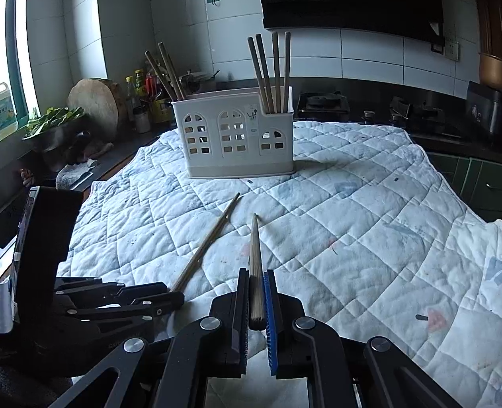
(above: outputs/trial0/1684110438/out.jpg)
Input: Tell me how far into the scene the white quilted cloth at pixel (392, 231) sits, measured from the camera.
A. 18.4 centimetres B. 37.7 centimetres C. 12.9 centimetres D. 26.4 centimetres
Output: D
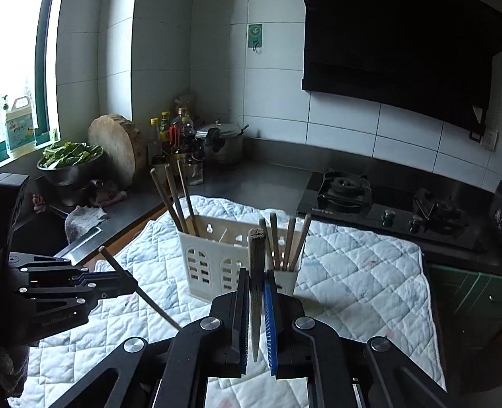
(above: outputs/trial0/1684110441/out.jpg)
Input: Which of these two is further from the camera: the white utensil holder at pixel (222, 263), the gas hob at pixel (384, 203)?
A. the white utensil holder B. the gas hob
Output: B
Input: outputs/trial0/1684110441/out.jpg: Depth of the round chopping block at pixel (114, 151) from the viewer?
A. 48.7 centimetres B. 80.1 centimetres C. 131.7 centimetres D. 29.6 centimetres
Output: B
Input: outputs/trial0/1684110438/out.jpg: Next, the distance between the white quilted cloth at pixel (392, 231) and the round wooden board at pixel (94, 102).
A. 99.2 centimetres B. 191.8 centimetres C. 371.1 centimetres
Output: A
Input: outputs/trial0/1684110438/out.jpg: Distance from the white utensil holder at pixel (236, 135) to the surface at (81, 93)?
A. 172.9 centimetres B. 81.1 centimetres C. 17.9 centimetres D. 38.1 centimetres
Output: B
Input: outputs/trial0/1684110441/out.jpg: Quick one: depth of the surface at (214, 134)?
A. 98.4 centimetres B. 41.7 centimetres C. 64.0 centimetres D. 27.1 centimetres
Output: A
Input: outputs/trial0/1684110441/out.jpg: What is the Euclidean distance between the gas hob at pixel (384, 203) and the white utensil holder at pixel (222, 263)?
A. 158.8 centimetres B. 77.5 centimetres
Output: B
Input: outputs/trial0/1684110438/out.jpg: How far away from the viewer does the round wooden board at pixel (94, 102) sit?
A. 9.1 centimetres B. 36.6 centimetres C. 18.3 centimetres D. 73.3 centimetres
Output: D
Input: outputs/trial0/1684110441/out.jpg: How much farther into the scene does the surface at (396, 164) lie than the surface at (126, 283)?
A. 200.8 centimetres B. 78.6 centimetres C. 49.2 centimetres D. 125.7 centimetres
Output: B
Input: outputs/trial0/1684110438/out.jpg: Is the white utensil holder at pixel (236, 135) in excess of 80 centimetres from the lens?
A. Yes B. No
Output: B
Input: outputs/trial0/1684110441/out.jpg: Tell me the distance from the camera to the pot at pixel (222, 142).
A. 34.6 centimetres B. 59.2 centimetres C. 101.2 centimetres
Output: C
